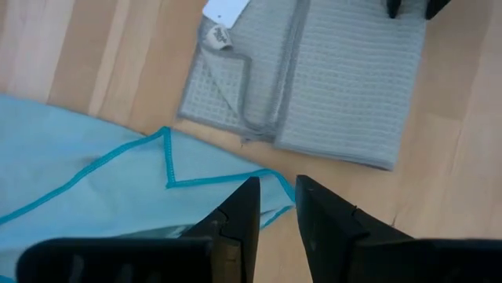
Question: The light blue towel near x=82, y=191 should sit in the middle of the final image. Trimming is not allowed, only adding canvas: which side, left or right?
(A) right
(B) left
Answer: B

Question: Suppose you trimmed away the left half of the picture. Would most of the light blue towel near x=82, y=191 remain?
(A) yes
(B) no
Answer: B

